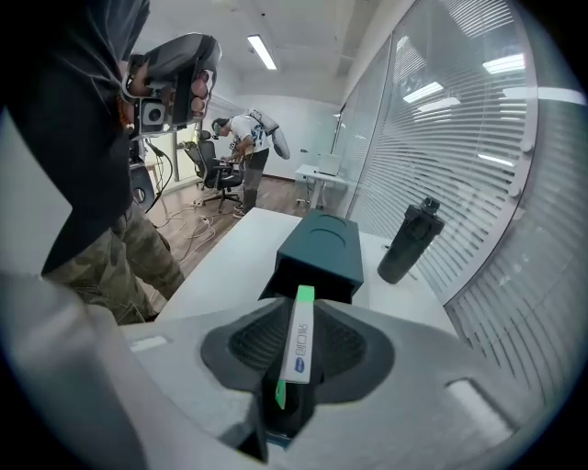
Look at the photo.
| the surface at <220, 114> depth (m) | 2.877 |
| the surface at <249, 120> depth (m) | 1.239 |
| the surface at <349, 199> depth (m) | 1.320 |
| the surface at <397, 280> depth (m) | 0.280 |
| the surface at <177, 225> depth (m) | 1.524 |
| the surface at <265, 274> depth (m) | 0.260 |
